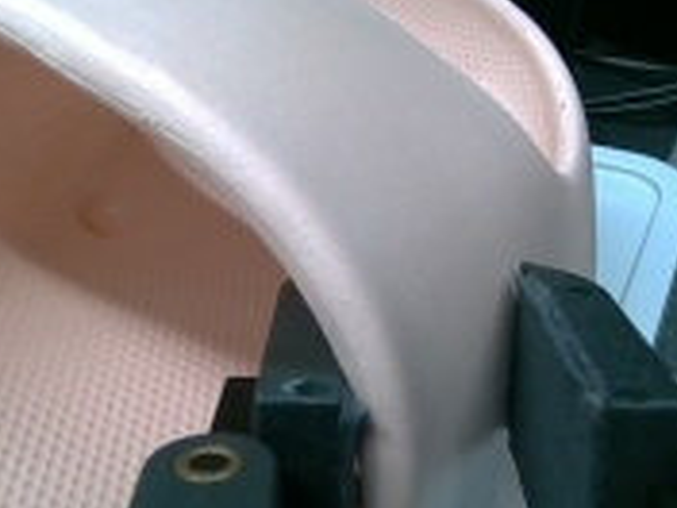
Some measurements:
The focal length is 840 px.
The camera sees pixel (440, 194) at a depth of 0.10 m.
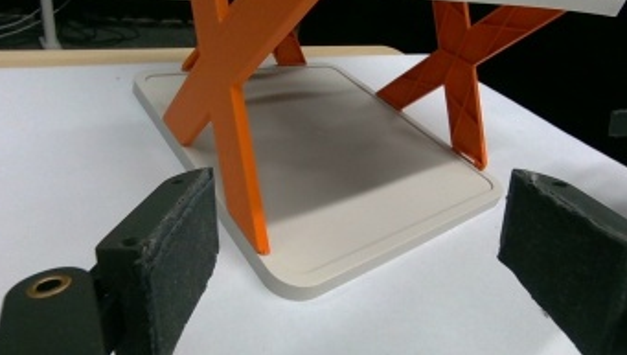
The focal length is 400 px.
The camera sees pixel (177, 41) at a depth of 2.09 m.
